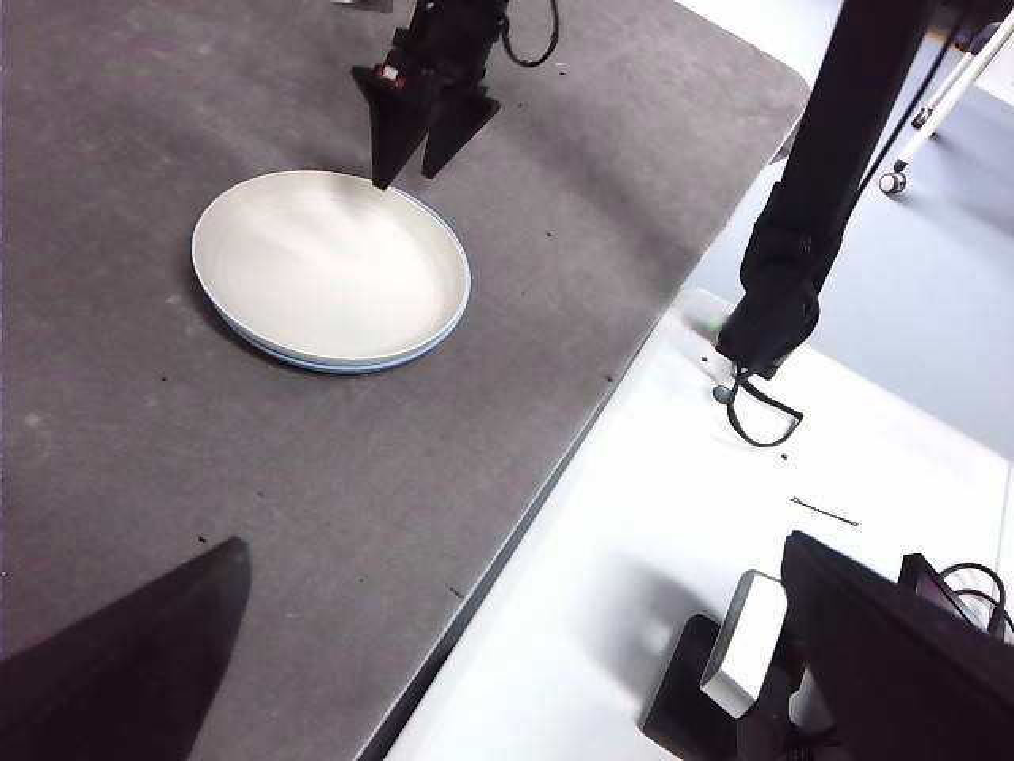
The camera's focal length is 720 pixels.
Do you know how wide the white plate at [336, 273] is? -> Looks like 20.2 cm.
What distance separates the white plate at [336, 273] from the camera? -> It's roughly 57.4 cm from the lens.
